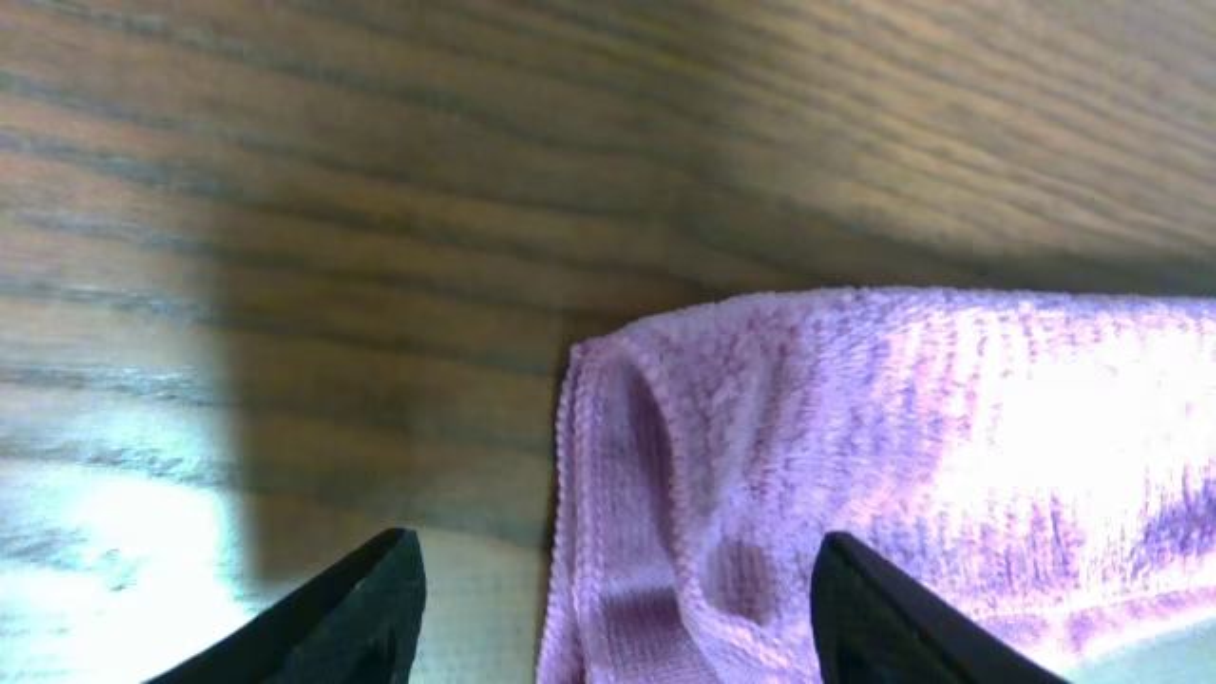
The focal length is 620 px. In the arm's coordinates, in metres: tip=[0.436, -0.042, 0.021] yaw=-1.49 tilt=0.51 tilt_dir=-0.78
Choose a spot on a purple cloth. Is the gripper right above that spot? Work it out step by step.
Purple cloth: pixel (973, 426)
Where the gripper would land: (554, 499)
Offset right in the picture: about 0.097 m
Offset up in the picture: about 0.009 m
Picture right, in the arm's axes = (cos(yaw), sin(yaw)) = (cos(-1.49), sin(-1.49)) = (0.081, -0.997)
Picture up, in the arm's axes = (-sin(yaw), cos(yaw)) = (0.997, 0.081)
Move = offset right * picture right + offset up * picture up = 0.097 * (0.081, -0.997) + 0.009 * (0.997, 0.081) = (0.017, -0.096) m
Goal = tip + move = (0.436, -0.042) + (0.017, -0.096) = (0.453, -0.138) m
Distance to move = sqrt(0.017^2 + (-0.096)^2) = 0.097 m
Lined up (within 0.02 m)? 0.097 >= 0.02, so no
